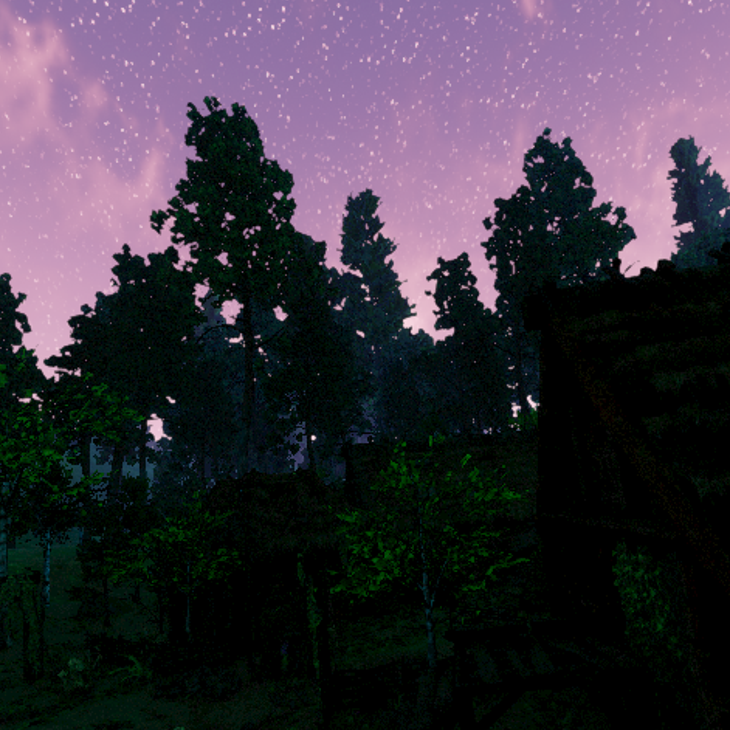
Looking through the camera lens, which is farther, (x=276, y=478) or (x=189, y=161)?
(x=189, y=161)

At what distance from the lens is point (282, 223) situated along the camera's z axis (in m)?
60.7

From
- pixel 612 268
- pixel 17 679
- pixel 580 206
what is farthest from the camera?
pixel 580 206

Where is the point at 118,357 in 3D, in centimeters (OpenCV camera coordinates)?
(-2763, -58, 5911)

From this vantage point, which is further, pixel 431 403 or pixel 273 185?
pixel 431 403

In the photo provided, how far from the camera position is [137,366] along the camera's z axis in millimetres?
63398

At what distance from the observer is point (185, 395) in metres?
61.3

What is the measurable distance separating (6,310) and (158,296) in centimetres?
1595

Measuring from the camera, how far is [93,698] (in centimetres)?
1366

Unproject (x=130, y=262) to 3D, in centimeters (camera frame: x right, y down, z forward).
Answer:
(-2955, -1272, 6788)

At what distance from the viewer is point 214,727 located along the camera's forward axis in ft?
34.9

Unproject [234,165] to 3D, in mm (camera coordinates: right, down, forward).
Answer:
(-14526, -22606, 61086)

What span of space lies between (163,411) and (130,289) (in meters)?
16.0

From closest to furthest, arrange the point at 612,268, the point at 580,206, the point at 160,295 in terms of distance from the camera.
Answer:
the point at 612,268 → the point at 160,295 → the point at 580,206

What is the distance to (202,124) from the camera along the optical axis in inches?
2539

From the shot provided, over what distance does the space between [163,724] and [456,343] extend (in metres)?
62.1

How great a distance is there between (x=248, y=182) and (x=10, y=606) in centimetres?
5503

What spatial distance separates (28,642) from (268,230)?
49.8 meters

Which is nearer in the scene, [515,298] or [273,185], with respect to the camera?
[273,185]

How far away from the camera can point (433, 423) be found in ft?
143

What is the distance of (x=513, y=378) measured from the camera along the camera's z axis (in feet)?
222

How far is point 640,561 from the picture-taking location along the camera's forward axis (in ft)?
18.5

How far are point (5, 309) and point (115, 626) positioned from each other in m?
49.7
